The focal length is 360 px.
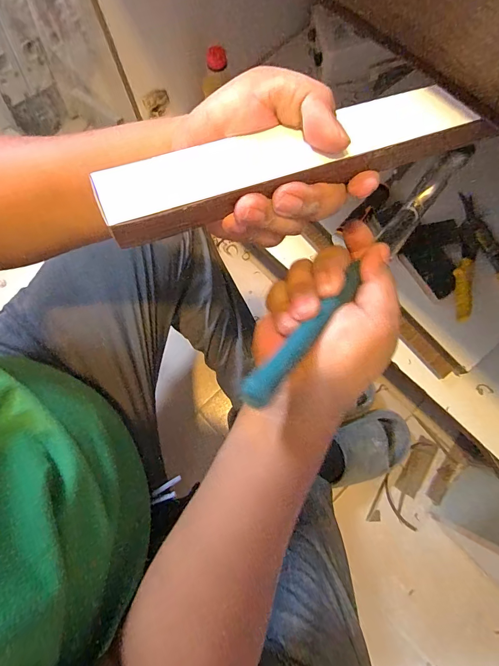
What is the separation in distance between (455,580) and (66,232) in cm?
83.8

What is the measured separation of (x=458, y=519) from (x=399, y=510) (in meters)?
0.097

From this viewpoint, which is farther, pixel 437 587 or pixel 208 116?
pixel 437 587

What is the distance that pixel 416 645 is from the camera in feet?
2.132

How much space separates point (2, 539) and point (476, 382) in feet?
2.091

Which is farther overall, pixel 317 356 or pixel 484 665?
pixel 484 665

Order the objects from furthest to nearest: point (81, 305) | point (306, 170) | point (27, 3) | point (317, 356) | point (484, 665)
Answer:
point (484, 665) → point (27, 3) → point (81, 305) → point (317, 356) → point (306, 170)

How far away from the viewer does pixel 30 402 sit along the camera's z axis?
0.855 ft

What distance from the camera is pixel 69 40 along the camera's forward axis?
1.770 feet

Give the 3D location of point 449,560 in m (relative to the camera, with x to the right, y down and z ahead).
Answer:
(0.367, 0.418, 0.657)

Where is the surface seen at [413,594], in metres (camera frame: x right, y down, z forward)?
(0.309, 0.493, 0.673)

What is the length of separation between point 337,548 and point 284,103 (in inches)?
22.14

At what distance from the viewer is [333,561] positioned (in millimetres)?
496

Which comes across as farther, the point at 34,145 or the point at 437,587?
the point at 437,587

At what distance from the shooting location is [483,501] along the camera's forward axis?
2.062ft

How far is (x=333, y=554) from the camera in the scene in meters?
0.507

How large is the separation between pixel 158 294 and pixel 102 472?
254 millimetres

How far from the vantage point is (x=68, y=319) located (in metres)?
0.425

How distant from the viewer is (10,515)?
219mm

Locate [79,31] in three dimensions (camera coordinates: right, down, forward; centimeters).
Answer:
(-25.3, -45.0, 53.4)

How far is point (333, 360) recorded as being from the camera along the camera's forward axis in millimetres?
212

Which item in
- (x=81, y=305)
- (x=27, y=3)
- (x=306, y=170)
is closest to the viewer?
(x=306, y=170)

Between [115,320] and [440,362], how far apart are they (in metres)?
0.489
